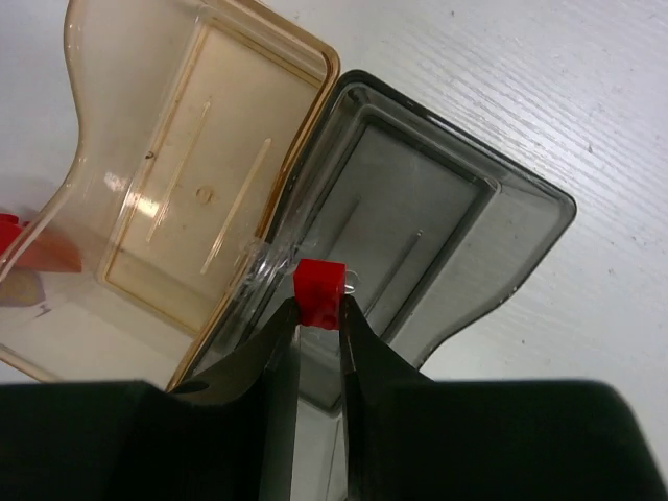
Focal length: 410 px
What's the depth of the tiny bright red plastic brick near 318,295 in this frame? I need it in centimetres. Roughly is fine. 14 cm
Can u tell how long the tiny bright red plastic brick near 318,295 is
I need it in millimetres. 24 mm
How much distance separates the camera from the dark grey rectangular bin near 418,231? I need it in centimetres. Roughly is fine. 19 cm
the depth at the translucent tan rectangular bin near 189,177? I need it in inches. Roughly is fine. 8 in
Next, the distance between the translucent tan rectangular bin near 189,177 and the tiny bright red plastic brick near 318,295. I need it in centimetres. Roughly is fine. 10 cm
